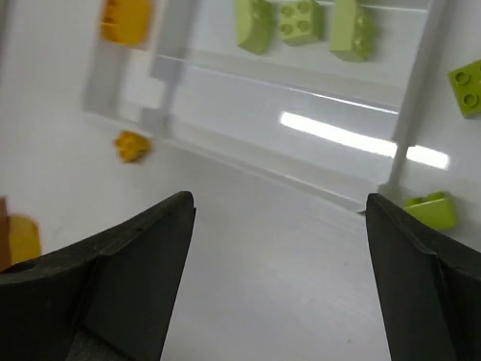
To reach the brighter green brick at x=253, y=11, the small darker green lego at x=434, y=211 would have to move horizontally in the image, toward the left.
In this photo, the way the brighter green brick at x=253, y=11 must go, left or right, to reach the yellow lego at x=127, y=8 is left.
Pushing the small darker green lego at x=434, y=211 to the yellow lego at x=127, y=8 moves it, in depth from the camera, farther
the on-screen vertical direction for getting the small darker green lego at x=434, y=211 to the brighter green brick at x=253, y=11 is up
